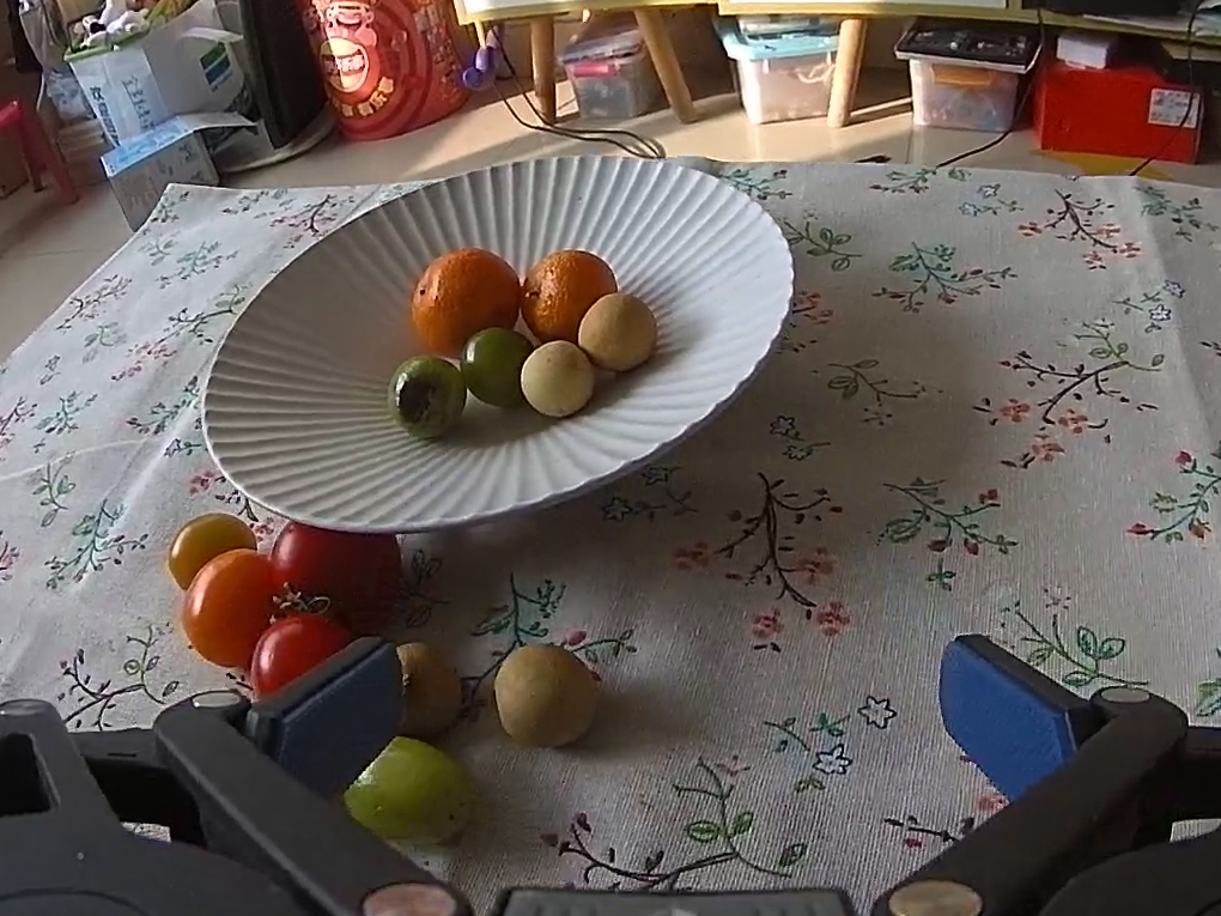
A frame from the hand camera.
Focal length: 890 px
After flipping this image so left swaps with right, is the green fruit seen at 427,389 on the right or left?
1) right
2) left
1

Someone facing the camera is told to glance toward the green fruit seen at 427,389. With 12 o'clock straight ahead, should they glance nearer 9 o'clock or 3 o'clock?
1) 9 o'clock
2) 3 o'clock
2

